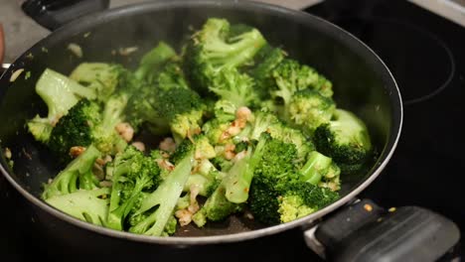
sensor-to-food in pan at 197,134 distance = 55.8cm
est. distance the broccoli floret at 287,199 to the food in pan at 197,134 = 9.3cm
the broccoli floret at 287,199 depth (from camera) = 50.1cm
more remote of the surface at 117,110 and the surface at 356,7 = The surface at 356,7
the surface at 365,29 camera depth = 68.2cm
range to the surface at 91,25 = 59.9cm
